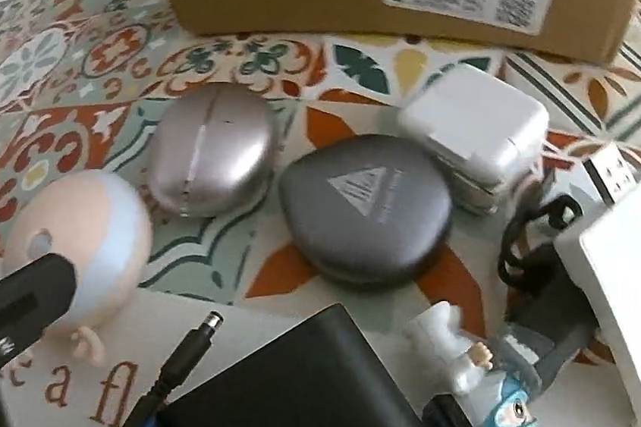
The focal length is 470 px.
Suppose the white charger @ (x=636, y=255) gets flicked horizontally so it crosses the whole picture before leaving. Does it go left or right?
Left
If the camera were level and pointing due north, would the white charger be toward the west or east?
East
